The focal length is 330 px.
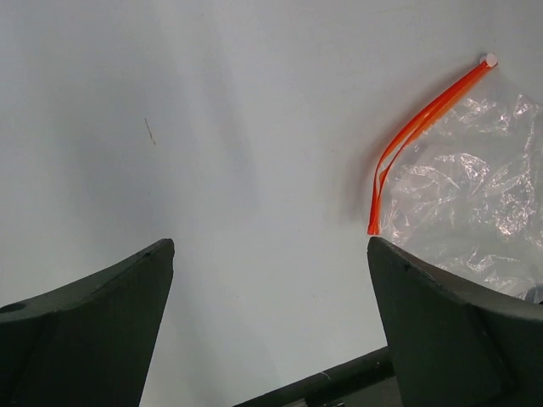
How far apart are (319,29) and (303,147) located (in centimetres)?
11.2

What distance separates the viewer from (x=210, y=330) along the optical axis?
1.129ft

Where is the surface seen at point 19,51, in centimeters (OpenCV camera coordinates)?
(-20.6, -12.1, 27.5)

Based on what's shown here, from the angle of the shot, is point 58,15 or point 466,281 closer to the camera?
point 466,281

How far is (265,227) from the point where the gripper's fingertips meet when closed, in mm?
190

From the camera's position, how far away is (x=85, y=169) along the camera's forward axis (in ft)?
0.974

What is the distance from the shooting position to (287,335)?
0.363m

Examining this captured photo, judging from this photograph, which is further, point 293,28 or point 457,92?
point 457,92

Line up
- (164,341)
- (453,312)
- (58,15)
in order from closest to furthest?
(453,312) → (58,15) → (164,341)

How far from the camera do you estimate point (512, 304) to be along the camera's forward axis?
0.079m

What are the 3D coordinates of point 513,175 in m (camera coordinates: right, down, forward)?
(0.283, -0.028, 0.388)

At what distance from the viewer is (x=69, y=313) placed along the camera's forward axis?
2.91 inches

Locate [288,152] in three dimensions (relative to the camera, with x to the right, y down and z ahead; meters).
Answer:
(0.016, -0.048, 0.332)

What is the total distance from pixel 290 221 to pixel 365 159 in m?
0.101

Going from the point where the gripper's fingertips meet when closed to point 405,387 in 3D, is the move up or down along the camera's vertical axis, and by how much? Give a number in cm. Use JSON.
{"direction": "down", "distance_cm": 4.5}

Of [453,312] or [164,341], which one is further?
[164,341]

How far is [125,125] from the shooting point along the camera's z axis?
299mm

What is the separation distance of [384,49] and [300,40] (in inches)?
3.47

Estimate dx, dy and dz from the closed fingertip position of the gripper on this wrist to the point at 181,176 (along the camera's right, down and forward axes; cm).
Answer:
(-8.2, -4.0, 16.5)

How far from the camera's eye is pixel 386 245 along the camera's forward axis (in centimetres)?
13.6

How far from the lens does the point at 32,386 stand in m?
0.067

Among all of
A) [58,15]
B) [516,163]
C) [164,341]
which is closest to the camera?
[58,15]

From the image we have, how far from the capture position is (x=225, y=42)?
1.003ft

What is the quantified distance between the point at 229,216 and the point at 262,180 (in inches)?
1.91

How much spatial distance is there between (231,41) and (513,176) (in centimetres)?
35.1

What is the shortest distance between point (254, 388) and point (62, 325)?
0.348 m

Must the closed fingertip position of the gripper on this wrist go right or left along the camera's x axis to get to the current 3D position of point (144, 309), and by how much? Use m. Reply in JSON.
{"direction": "left", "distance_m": 0.042}
